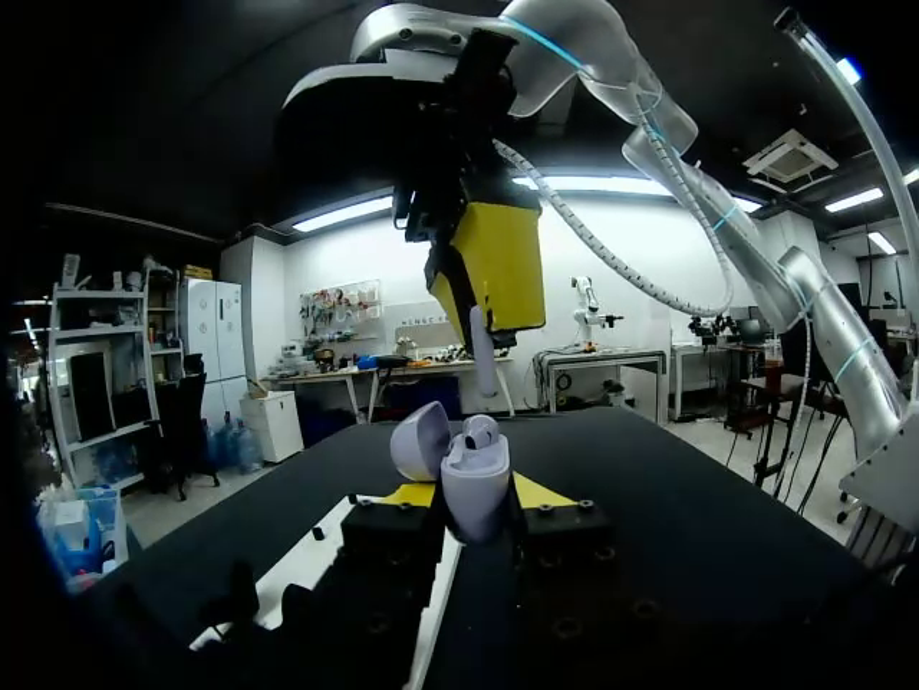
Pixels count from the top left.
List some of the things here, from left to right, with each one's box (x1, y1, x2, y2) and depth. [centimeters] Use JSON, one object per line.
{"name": "white board", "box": [190, 497, 462, 690], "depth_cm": 19.8}
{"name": "white cabinet", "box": [214, 282, 246, 380], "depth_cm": 250.1}
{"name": "water bottle", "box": [235, 420, 263, 474], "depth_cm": 198.8}
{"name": "white cabinet", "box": [241, 391, 303, 463], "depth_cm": 217.0}
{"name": "white pegboard", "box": [300, 280, 386, 342], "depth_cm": 317.9}

